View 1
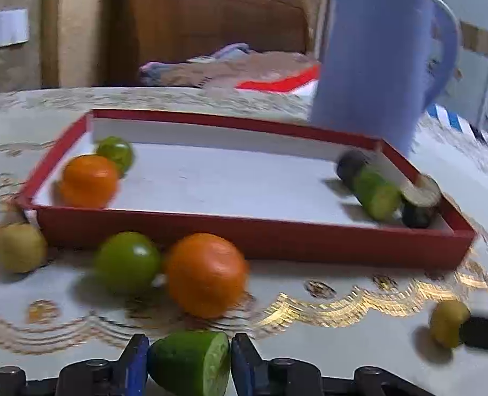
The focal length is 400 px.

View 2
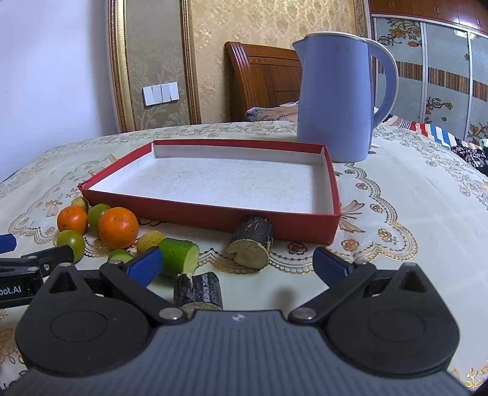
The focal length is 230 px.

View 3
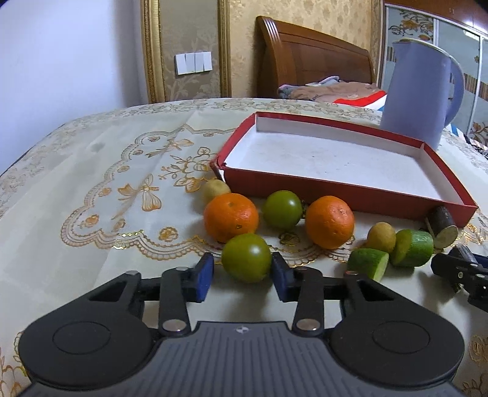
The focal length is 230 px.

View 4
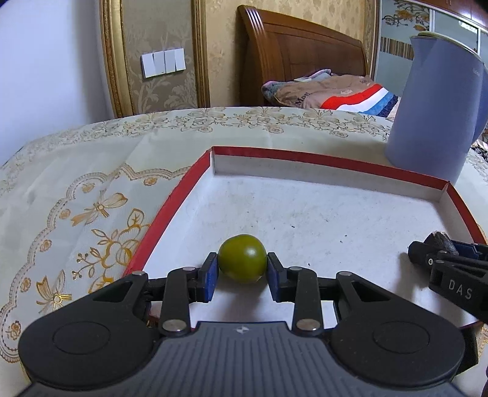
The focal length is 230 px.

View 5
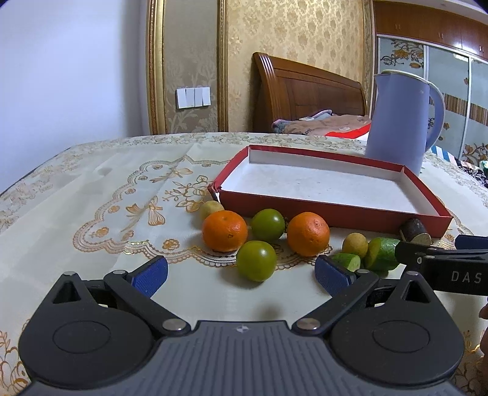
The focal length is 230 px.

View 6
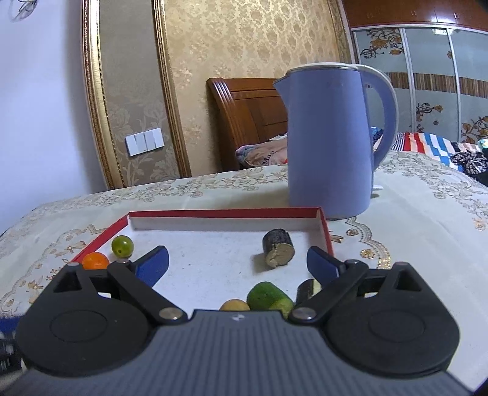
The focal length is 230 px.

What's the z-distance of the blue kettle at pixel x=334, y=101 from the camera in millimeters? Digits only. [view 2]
336
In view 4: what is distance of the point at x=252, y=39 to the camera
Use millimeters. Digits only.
853
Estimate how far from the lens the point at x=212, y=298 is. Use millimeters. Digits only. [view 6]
216
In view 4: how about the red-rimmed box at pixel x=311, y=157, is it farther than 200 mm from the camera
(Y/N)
Y.
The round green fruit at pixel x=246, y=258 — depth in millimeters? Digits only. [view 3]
134
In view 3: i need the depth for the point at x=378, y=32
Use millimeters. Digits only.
1851
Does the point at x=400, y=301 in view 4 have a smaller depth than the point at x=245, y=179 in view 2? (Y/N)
Y.
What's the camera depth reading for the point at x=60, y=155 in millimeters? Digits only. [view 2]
542
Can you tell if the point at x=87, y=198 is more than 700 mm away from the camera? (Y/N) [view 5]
N.
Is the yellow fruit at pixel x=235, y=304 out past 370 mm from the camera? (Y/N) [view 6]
N.
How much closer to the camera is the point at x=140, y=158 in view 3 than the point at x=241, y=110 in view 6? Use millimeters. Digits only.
900
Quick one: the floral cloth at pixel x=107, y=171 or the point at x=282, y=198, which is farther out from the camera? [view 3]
floral cloth at pixel x=107, y=171
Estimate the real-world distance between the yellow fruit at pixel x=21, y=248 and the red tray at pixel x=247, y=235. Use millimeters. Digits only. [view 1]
129
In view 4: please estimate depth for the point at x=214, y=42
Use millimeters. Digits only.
815
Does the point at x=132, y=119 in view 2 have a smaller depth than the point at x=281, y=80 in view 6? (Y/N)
N.
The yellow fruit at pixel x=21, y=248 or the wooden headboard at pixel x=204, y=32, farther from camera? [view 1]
wooden headboard
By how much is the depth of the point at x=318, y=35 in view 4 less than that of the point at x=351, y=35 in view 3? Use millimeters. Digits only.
401
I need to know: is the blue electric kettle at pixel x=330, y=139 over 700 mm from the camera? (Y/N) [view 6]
N.
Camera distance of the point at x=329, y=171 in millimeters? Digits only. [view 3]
275
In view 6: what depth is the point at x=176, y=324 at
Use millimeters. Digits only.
53
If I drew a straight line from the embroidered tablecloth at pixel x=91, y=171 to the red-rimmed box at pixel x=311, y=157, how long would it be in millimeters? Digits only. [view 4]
305
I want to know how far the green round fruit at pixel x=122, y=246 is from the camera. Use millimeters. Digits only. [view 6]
288
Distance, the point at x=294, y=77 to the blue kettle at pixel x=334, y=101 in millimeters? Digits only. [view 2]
1257
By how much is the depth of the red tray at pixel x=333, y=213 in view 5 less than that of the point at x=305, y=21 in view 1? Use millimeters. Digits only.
2273
